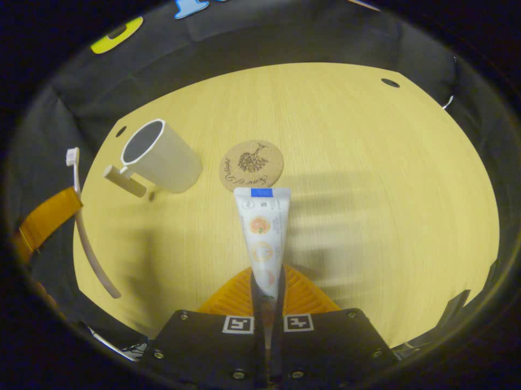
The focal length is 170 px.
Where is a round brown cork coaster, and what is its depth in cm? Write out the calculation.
Pixel: (251, 168)
Endpoints: (219, 168), (283, 160)
Size in the image = sqrt((283 - 219)^2 + (168 - 160)^2) = 64 px
Real size: about 9.0 cm
Depth = focal length * real size / size in the image = 170 * 9.0 / 64 = 23.9 cm
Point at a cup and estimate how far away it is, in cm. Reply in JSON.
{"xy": [159, 156], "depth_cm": 17.0}
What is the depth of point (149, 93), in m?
0.450
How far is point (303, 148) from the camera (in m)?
0.230
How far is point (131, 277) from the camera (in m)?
0.201
